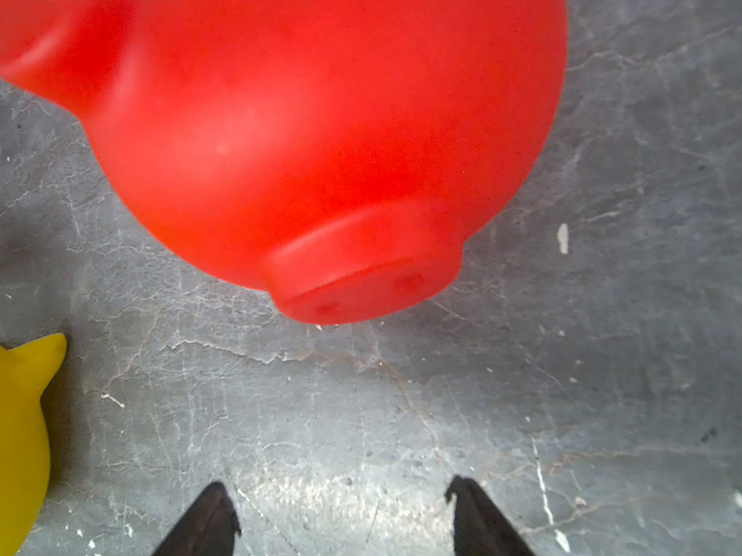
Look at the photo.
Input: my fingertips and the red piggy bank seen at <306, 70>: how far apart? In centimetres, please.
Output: 8.6 cm
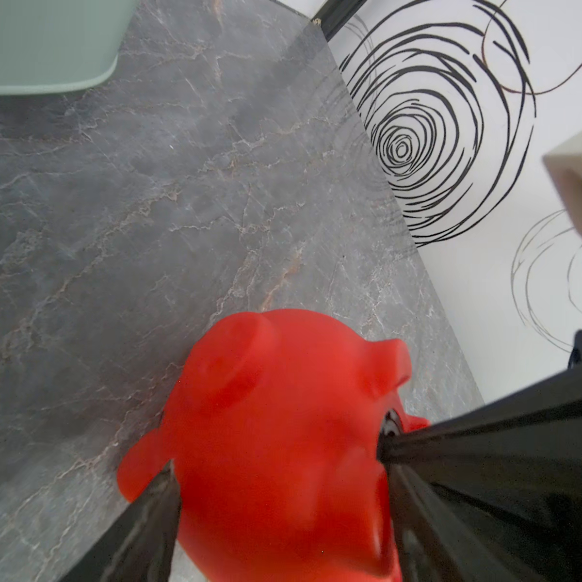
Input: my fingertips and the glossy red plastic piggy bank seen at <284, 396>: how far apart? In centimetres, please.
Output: 2.2 cm
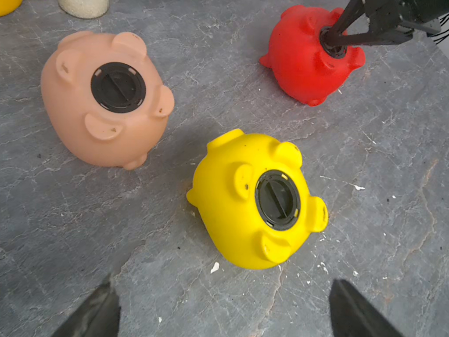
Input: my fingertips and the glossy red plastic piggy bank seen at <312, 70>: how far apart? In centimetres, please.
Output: 31.3 cm
